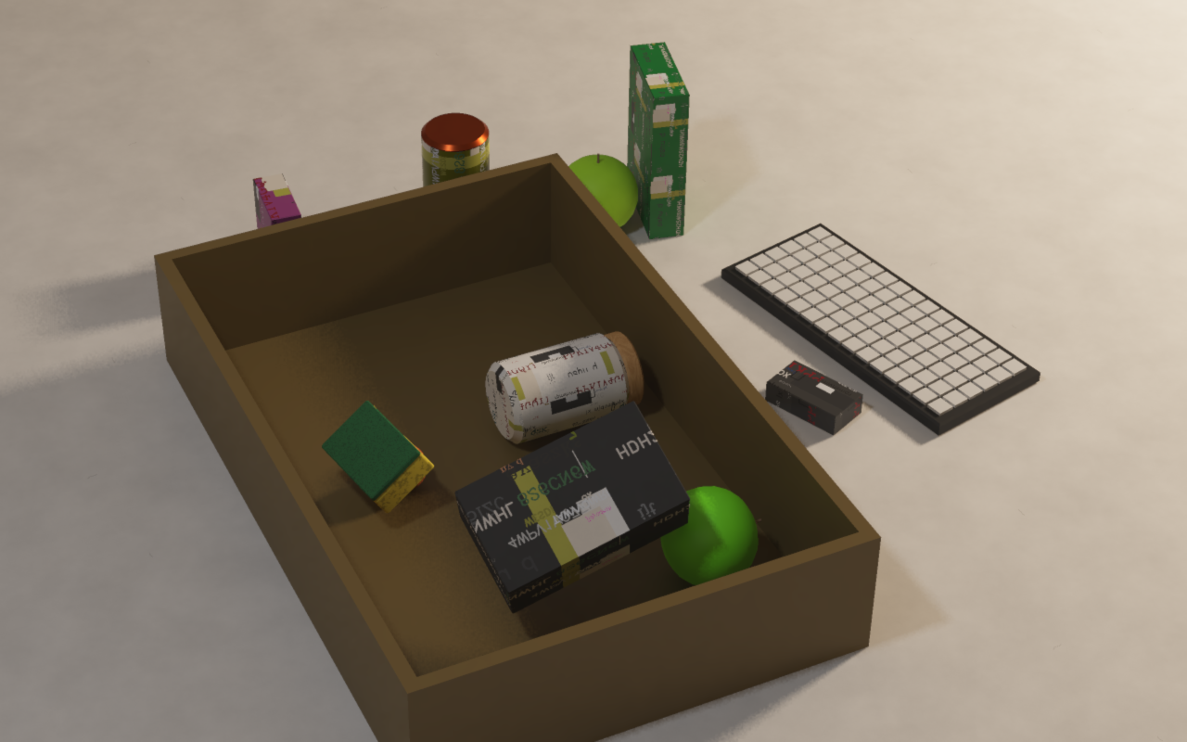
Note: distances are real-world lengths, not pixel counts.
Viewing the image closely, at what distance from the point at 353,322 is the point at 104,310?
0.787 ft

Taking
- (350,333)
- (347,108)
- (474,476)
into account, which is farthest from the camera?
(347,108)

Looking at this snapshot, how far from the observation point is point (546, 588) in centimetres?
195.3

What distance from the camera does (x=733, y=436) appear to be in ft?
6.89

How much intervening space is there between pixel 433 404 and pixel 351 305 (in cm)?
15.7

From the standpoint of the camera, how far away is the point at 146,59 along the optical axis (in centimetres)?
269.3

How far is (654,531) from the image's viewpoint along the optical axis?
1966mm

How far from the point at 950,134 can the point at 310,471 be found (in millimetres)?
838

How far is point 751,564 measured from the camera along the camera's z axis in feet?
6.64

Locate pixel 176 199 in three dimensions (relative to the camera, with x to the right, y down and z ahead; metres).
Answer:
(-0.422, -0.173, 2.482)

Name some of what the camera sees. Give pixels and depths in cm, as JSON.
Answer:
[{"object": "keyboard", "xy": [881, 327], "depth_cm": 230.0}, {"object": "box", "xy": [573, 506], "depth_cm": 193.1}]

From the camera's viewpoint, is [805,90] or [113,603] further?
[805,90]

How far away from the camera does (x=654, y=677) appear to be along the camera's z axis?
6.215 feet

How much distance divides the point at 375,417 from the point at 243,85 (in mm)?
684

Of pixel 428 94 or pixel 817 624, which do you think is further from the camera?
pixel 428 94

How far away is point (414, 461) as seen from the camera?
2060mm

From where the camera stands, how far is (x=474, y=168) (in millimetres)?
2364

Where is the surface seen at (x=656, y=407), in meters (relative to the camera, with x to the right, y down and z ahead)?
(0.057, 0.033, 2.226)
